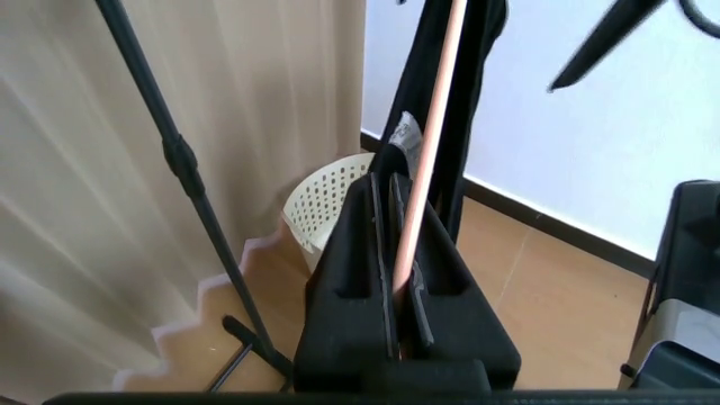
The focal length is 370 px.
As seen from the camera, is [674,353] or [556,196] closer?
[674,353]

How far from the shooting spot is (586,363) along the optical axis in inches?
44.11

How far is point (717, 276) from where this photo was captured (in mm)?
382

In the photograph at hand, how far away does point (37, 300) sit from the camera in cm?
68.5

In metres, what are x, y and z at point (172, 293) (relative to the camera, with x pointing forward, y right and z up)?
(1.009, -0.522, -0.256)

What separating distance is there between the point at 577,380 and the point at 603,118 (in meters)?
0.787

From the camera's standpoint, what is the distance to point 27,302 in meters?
0.669

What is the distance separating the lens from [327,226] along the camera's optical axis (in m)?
1.343

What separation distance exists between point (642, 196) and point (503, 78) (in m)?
0.582

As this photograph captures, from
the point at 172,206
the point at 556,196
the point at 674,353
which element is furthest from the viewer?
the point at 556,196

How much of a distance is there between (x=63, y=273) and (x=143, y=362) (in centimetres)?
45.4

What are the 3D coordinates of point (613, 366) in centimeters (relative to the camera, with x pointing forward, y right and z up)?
(111.2, 78.6, -51.0)

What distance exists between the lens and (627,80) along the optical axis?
971 millimetres

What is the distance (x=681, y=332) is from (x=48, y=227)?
0.911 m

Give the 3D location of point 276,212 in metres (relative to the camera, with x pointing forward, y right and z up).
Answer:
(1.250, -0.285, -0.035)

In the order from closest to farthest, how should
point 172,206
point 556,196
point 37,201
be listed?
point 37,201 < point 172,206 < point 556,196

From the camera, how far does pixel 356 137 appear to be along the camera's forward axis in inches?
58.28

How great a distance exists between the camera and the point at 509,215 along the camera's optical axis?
152.4cm

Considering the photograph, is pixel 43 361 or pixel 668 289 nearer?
pixel 668 289

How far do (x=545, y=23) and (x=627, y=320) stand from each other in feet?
3.287

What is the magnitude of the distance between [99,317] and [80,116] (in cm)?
49.0

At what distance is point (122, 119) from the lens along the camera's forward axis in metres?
0.662
